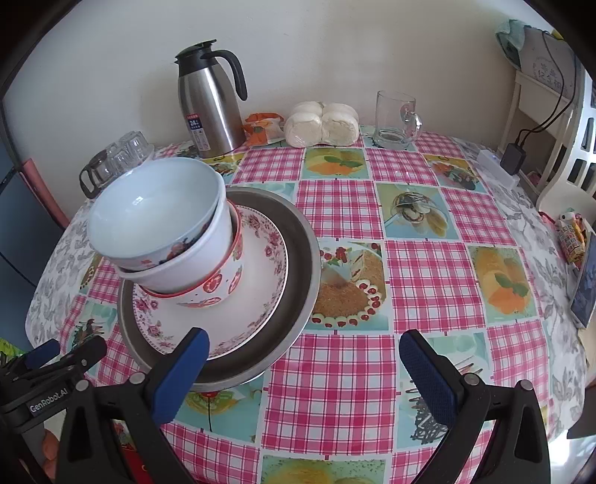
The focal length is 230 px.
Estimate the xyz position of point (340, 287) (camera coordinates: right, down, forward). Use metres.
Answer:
(0.043, 0.028, 0.252)

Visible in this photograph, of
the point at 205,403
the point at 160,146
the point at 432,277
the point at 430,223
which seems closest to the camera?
the point at 205,403

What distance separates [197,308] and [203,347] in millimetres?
140

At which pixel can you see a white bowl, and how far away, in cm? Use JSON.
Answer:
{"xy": [194, 261], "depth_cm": 13.9}

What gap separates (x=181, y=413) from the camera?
177mm

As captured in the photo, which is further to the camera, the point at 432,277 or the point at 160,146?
the point at 160,146

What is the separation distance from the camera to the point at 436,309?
8.66 inches

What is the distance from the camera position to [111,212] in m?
0.137

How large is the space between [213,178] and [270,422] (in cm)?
21.9

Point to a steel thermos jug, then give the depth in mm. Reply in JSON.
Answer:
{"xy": [211, 108], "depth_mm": 367}

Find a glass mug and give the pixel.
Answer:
(397,119)

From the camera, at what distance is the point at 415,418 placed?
0.526ft

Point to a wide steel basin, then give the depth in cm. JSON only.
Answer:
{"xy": [298, 238], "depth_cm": 22.3}

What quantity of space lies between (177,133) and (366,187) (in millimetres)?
607

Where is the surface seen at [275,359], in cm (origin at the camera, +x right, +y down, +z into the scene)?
(-2.0, 7.3, 16.0)

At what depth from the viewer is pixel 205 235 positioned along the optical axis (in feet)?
0.450

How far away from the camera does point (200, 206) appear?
0.508 feet

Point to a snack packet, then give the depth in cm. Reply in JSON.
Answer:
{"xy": [263, 129], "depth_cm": 42.2}

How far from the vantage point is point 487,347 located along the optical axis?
0.183m

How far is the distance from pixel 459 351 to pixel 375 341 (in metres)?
0.099

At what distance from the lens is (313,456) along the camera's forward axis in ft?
0.500

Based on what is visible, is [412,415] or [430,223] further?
[430,223]

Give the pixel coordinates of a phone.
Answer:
(585, 287)
